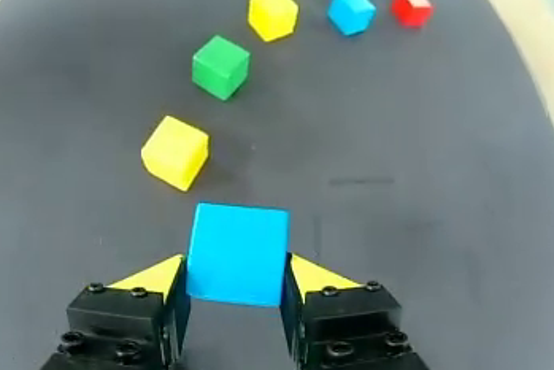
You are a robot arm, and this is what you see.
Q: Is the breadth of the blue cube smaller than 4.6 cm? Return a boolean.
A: True
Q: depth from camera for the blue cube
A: 10.0 cm
